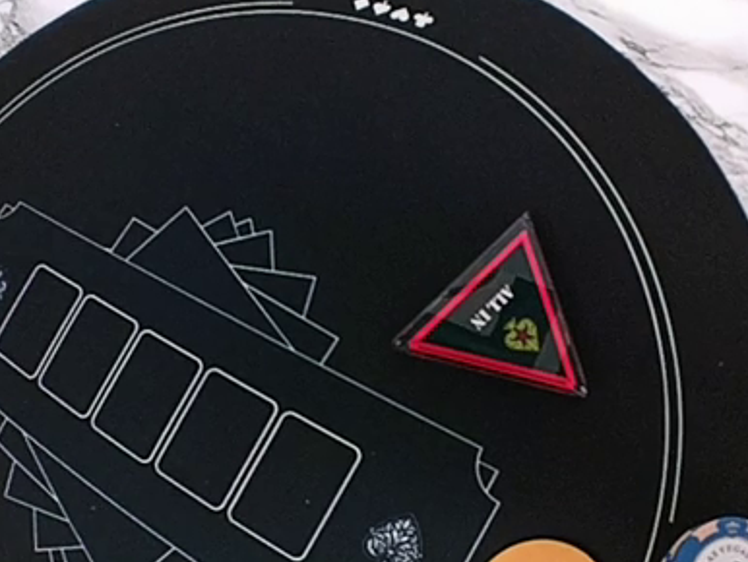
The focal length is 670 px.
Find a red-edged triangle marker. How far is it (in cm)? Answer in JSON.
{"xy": [497, 320], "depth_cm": 23.1}
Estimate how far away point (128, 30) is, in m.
0.317
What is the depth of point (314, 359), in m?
0.244
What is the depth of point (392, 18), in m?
0.286
